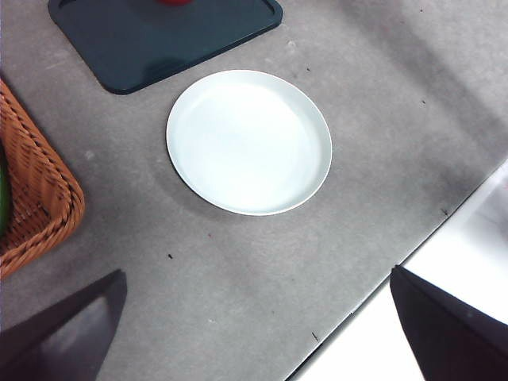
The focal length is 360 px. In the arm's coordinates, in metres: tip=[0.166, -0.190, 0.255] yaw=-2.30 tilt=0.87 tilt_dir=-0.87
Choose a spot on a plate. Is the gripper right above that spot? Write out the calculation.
Plate: at (249, 140)
Going straight down, the gripper lands at: (218, 347)
Gap right in the picture ≈ 0.023 m
Gap up in the picture ≈ 0.220 m
Picture right, in the arm's axes = (cos(yaw), sin(yaw)) = (cos(-2.30), sin(-2.30)) = (-0.666, -0.746)
Picture up, in the arm's axes = (-sin(yaw), cos(yaw)) = (0.746, -0.666)
Move = gap right × picture right + gap up × picture up = 0.023 × (-0.666, -0.746) + 0.220 × (0.746, -0.666) = (0.149, -0.164) m
Goal = tip + move = (0.166, -0.190) + (0.149, -0.164) = (0.315, -0.354) m
Length of the move = √(0.149² + (-0.164)²) = 0.222 m
Lined up (within 0.02 m)? 0.222 ≥ 0.02, so no
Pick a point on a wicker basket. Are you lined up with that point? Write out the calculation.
Wicker basket: at (48, 200)
Going straight down, the gripper lands at: (218, 347)
Gap right in the picture ≈ -0.160 m
Gap up in the picture ≈ 0.116 m
Picture right, in the arm's axes = (cos(yaw), sin(yaw)) = (cos(-2.30), sin(-2.30)) = (-0.666, -0.746)
Picture up, in the arm's axes = (-sin(yaw), cos(yaw)) = (0.746, -0.666)
Move = gap right × picture right + gap up × picture up = -0.160 × (-0.666, -0.746) + 0.116 × (0.746, -0.666) = (0.193, 0.042) m
Goal = tip + move = (0.166, -0.190) + (0.193, 0.042) = (0.359, -0.148) m
Length of the move = √(0.193² + 0.042²) = 0.198 m
Lined up (within 0.02 m)? 0.198 ≥ 0.02, so no
